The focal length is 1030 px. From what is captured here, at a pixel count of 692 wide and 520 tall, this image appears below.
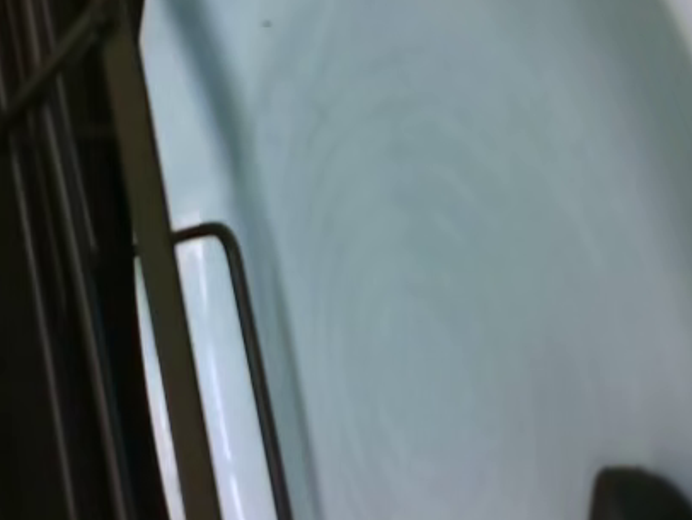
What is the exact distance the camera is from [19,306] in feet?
1.051

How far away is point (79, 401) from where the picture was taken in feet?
1.070

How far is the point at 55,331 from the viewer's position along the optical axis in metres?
0.325

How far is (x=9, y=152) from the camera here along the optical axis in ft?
1.067

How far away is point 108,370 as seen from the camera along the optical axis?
32.8cm

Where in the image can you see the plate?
(478, 231)

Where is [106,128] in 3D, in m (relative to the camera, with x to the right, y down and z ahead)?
(-0.078, -0.043, 0.334)

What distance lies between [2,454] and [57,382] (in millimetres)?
27

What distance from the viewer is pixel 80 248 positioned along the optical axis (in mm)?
327

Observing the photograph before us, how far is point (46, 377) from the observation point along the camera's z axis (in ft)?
1.052

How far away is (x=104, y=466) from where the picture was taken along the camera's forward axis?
32.5 centimetres

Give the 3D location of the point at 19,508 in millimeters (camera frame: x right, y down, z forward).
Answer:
(-100, 76, 312)
